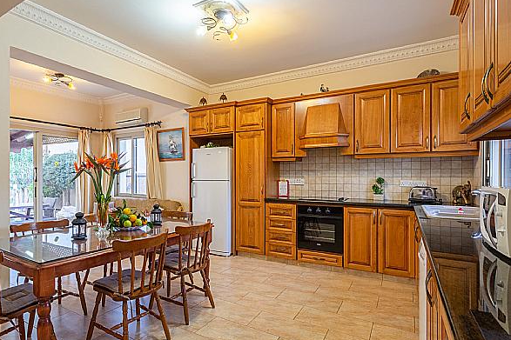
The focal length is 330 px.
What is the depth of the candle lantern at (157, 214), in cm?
335.9
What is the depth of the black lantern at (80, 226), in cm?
270.5
